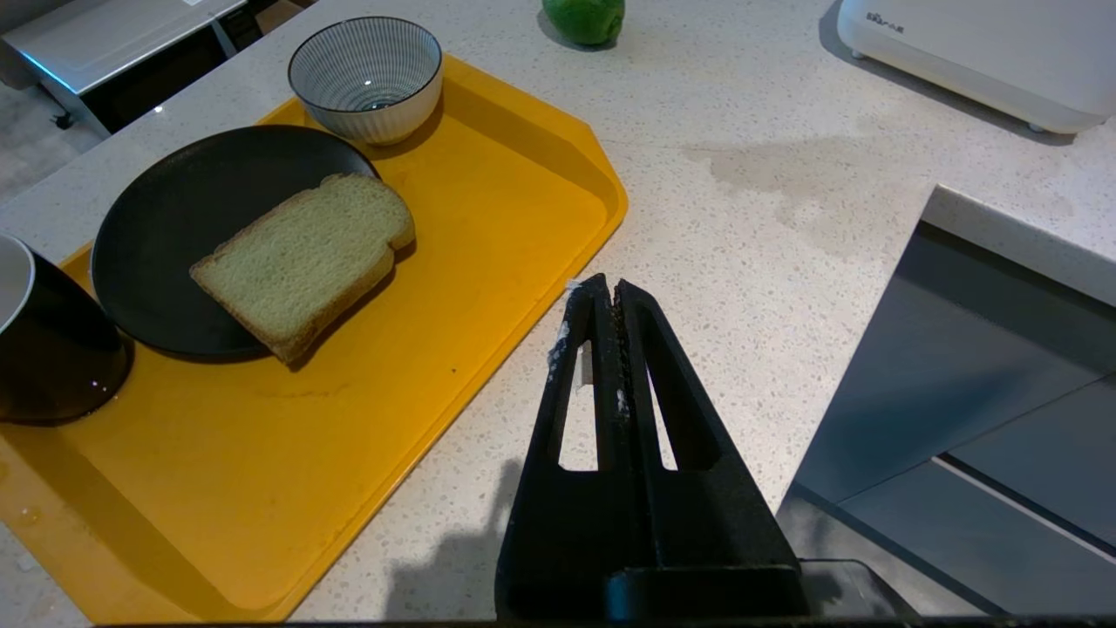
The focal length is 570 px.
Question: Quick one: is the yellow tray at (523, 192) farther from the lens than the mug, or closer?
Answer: farther

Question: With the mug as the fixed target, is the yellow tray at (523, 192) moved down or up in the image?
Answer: down

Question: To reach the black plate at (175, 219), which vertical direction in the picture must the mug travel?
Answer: up

